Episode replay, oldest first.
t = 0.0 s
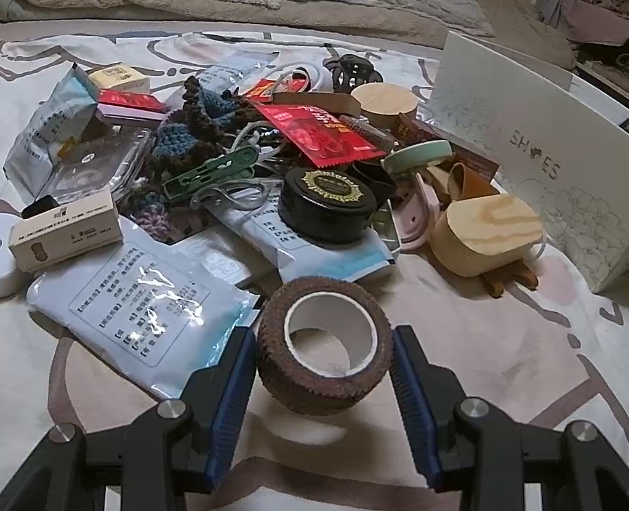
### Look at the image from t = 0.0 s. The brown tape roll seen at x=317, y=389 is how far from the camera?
9.9 cm.

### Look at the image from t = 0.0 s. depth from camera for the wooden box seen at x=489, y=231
21.1 cm.

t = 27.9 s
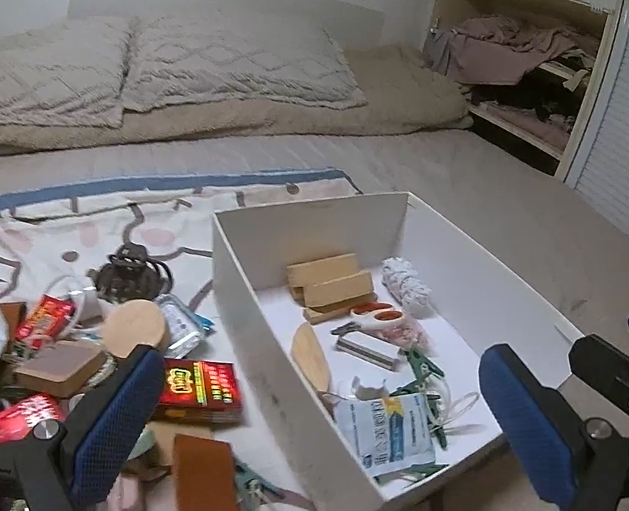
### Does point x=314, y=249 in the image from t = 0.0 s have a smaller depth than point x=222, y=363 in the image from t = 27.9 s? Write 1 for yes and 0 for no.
1

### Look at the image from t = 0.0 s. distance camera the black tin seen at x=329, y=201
17.4 cm.

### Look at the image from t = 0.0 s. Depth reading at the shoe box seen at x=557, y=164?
25.7 cm.

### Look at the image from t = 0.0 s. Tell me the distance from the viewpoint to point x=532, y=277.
22.6 cm.

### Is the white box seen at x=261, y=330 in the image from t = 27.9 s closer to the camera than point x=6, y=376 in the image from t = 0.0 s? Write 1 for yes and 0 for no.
0

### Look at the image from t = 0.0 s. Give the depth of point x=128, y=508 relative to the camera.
4.9 cm.

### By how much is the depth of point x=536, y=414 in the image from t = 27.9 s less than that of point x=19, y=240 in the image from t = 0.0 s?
6.2 cm.

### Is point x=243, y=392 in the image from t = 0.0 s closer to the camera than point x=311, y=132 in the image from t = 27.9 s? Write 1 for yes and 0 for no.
1

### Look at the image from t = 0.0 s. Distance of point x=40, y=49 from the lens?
36.4 cm.

